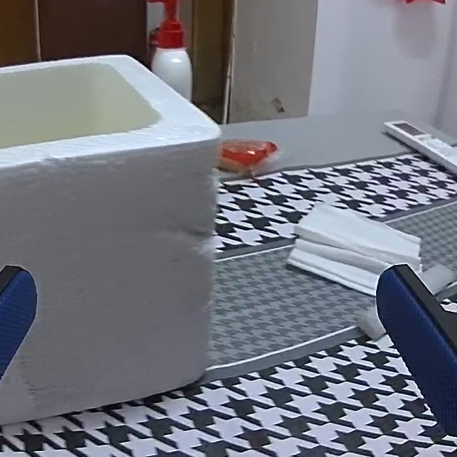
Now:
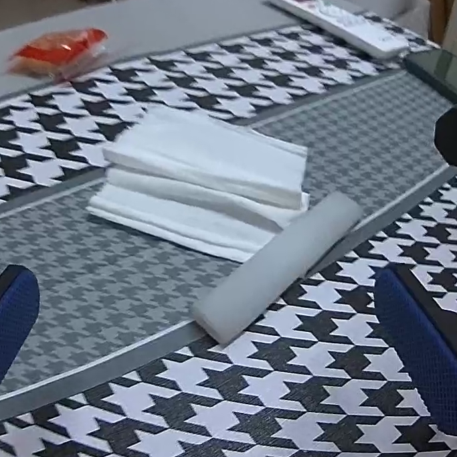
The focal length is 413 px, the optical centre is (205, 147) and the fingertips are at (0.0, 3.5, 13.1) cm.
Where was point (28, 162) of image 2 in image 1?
[234, 229]
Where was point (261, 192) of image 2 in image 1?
[396, 259]
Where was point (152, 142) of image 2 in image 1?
[325, 226]
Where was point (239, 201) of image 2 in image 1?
[383, 264]
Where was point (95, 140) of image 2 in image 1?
[281, 221]
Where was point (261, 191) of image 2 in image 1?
[396, 258]
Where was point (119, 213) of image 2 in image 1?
[309, 264]
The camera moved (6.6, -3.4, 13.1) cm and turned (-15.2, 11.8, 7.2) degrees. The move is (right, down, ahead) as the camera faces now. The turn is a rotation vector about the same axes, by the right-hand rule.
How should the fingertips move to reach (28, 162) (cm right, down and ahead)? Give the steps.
In image 1: (234, 229)
Lens distortion: too large to triangulate
Estimated depth ≈ 24.8 cm
Right of the camera ≈ -11.4 cm
Down from the camera ≈ 1.0 cm
Offset = (right, down, depth) − fingertips = (-11.4, 1.0, 24.8) − (0.0, 3.5, 13.1) = (-11.4, -2.5, 11.7) cm
Is that point where the fingertips would close? no
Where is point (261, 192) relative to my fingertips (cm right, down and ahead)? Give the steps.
In image 1: (396, 259)
Lens distortion: too large to triangulate
Estimated depth ≈ 21.2 cm
Right of the camera = (x − centre x) × depth ÷ focal length = (261 − 205) × 21.2 ÷ 413 = 2.9 cm
Down from the camera = (y − centre y) × depth ÷ focal length = (192 − 147) × 21.2 ÷ 413 = 2.3 cm
Offset = (right, down, depth) − fingertips = (2.9, 2.3, 21.2) − (0.0, 3.5, 13.1) = (2.9, -1.2, 8.1) cm
Is that point where the fingertips would close? no
